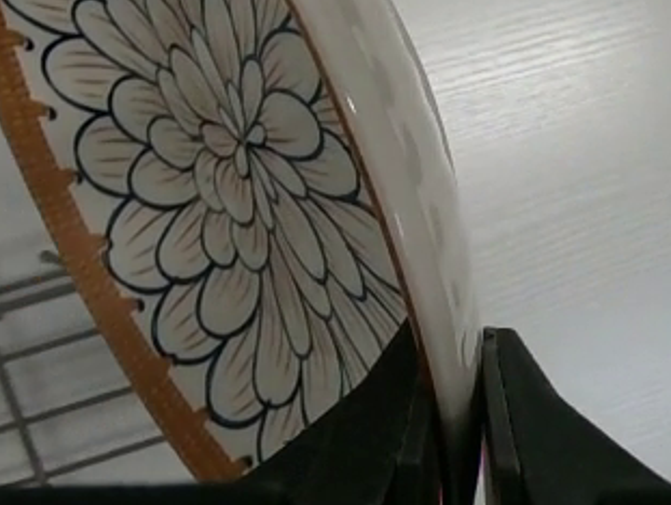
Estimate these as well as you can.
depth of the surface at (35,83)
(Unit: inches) About 9.8 in.
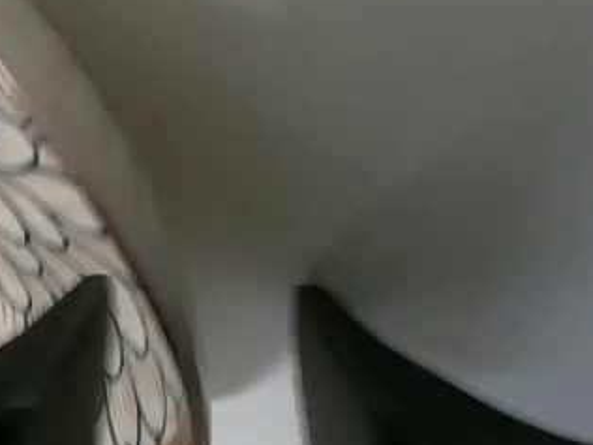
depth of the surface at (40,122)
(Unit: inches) About 3.6 in.
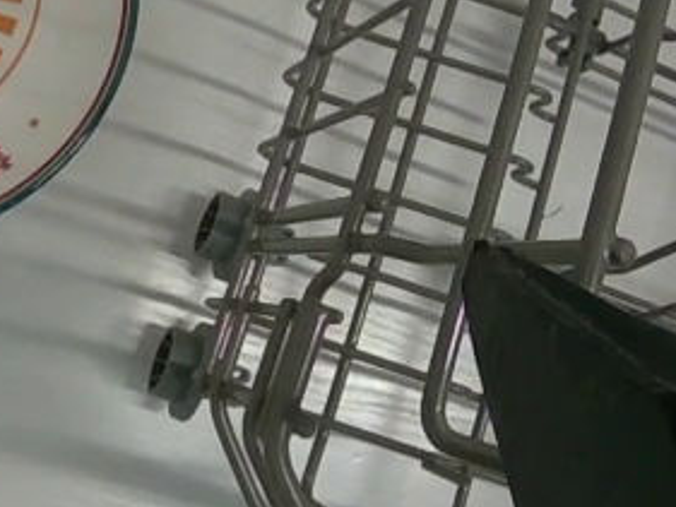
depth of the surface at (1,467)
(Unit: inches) About 13.4 in.
